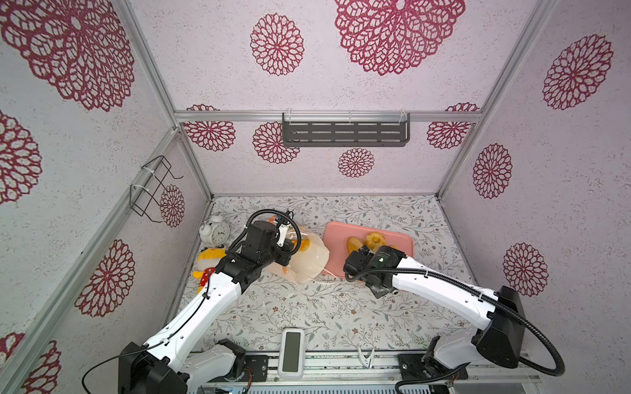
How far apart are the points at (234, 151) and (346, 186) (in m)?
0.566
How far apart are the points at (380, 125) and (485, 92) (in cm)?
38.3
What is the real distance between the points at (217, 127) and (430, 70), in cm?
82.1
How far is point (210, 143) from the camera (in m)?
1.054
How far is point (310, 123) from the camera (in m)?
0.961
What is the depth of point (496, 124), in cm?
91.7
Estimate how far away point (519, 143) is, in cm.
81.1
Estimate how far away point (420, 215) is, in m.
1.162
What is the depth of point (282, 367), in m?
0.722
